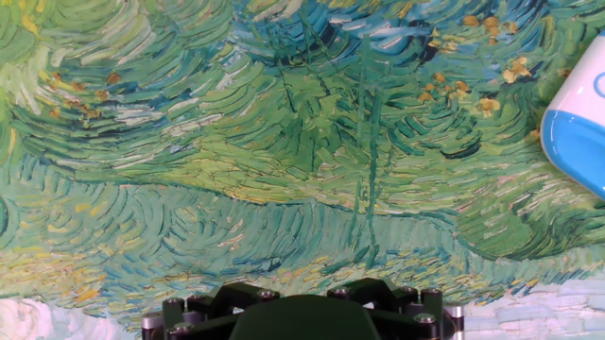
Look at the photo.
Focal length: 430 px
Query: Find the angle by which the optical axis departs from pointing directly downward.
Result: around 0°
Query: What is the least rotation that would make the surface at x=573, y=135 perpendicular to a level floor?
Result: around 79°
